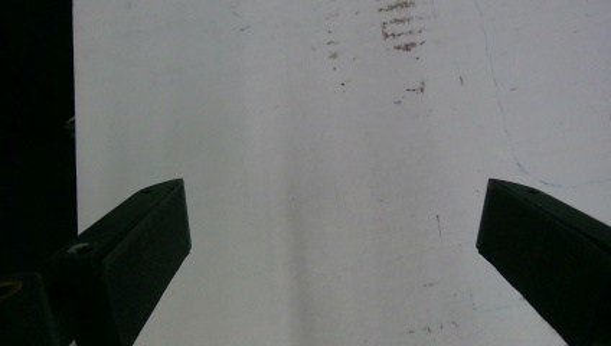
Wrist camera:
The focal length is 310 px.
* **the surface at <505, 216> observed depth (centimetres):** 8.7
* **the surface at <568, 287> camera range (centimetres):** 6.8
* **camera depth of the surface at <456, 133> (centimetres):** 22.0
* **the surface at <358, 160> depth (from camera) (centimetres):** 21.5
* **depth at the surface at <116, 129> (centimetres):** 21.4
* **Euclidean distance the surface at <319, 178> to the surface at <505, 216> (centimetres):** 13.4
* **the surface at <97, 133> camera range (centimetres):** 21.3
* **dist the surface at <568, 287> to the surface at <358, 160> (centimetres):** 15.2
